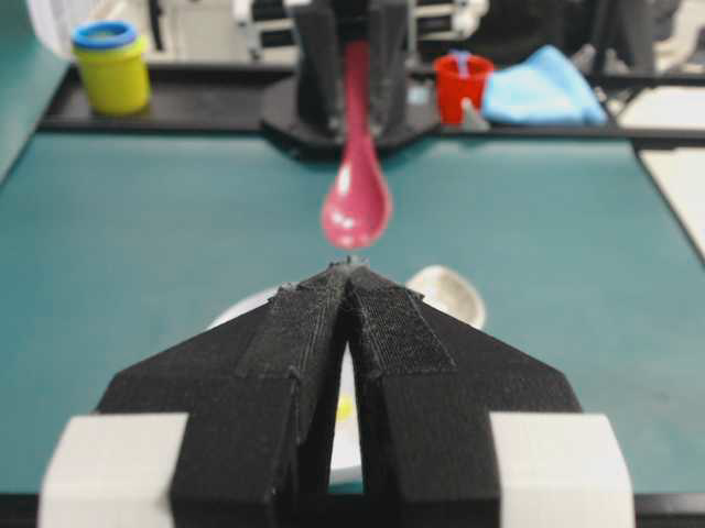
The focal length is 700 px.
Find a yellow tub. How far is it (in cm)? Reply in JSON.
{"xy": [110, 66], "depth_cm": 77.2}
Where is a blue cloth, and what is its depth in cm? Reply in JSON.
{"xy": [546, 87], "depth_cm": 84.7}
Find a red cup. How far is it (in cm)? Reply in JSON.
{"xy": [459, 85], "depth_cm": 79.7}
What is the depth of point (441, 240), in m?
0.619
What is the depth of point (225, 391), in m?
0.063
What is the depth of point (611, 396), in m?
0.475
